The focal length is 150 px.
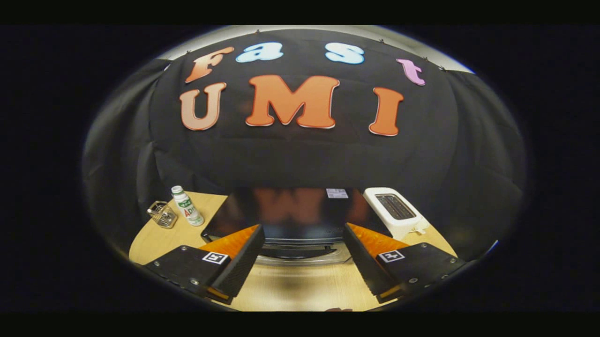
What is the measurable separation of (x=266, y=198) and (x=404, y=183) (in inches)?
30.15

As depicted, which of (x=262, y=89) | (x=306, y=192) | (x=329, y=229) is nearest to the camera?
(x=329, y=229)

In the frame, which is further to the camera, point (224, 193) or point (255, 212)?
point (224, 193)

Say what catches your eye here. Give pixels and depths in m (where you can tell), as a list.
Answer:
- curved silvery door handle (304,260)
- small wire basket (162,214)
- white pop-up toaster (396,210): 0.382 m
- wooden table (300,290)
- green label (186,204): 0.376 m
- black toaster oven (290,208): 0.325 m

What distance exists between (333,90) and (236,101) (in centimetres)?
42.6

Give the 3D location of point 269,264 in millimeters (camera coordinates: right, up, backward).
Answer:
(-87, -266, -323)

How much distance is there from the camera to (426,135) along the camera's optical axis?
630 millimetres

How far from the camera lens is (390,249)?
87 mm

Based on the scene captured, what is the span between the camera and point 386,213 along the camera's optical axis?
1.207ft

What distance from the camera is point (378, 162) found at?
0.691 m

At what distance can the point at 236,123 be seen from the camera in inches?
24.15

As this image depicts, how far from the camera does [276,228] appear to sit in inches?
10.18

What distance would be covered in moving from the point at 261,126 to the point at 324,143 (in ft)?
0.950

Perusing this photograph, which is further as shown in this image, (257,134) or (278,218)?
(257,134)

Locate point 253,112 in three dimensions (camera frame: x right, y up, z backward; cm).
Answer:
(-21.7, 31.3, -58.7)

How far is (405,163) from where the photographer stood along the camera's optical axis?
68.8cm

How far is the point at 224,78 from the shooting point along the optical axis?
1.653ft

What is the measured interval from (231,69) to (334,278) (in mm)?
980
